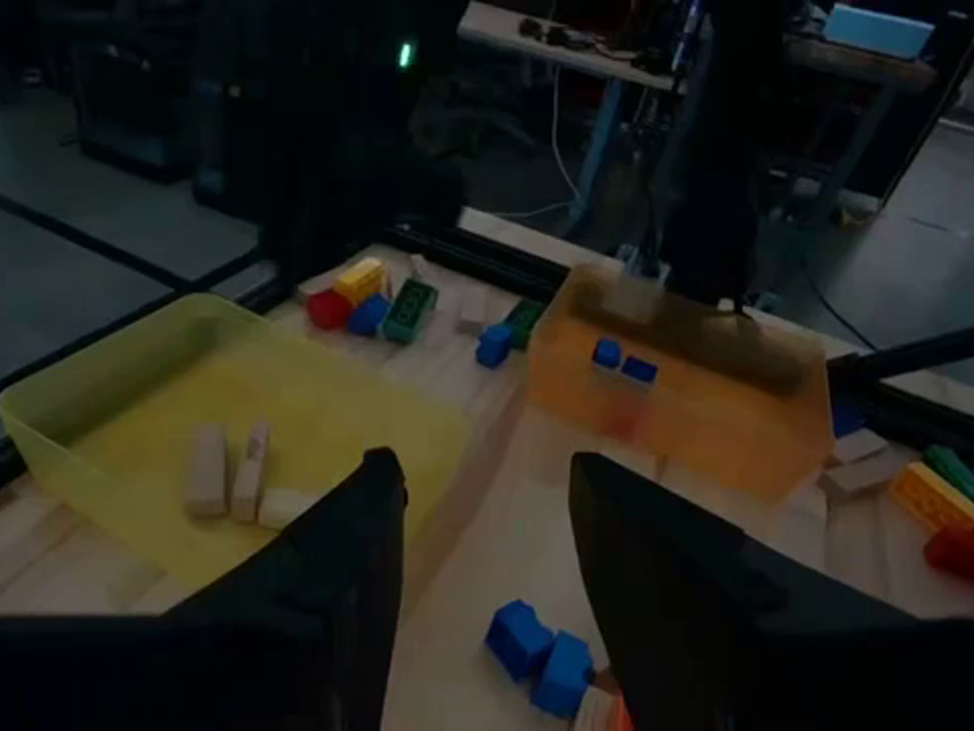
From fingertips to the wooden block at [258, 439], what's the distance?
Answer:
15.0 inches
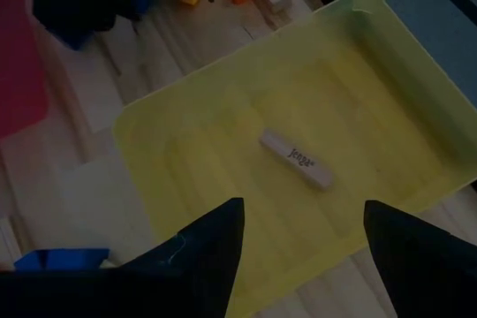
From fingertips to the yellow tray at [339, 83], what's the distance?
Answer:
8.8 inches
